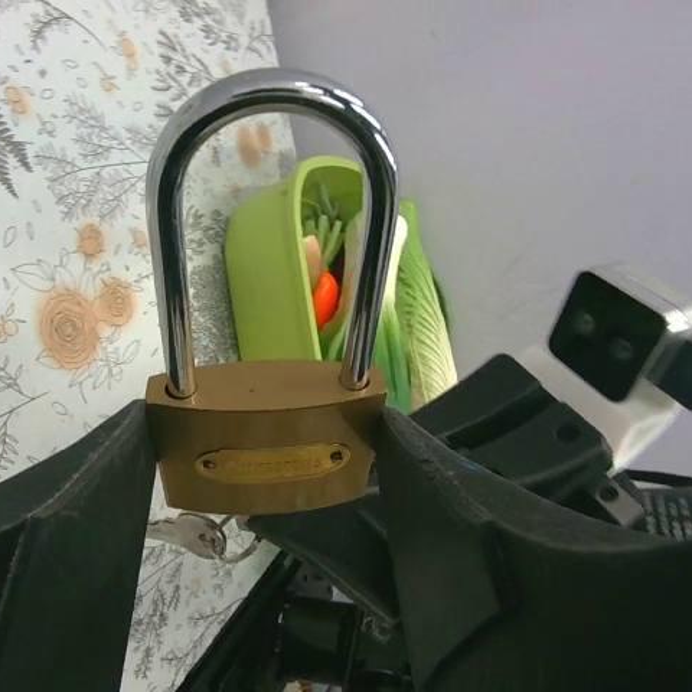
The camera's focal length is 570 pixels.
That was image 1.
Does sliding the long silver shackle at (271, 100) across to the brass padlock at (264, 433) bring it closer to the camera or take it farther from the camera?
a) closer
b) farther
b

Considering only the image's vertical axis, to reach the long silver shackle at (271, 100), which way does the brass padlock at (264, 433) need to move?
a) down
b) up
b

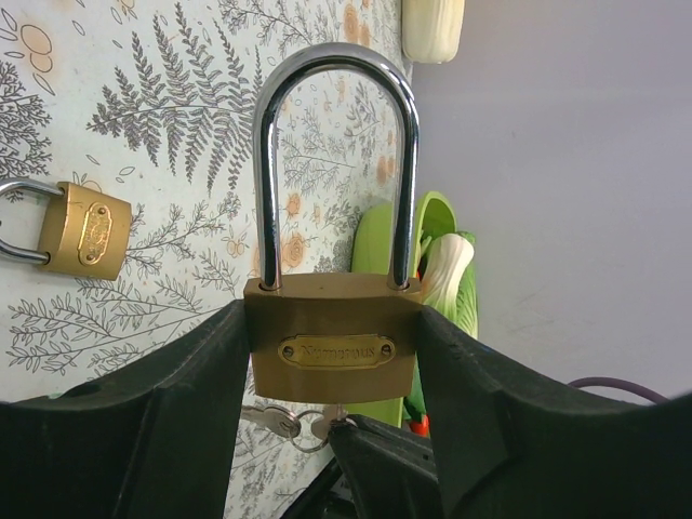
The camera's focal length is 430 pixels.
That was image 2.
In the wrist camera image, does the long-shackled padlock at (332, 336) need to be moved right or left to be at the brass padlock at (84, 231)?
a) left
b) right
a

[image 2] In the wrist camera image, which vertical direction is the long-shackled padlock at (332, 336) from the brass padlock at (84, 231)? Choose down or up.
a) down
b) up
a

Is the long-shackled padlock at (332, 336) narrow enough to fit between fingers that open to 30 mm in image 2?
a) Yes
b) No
b

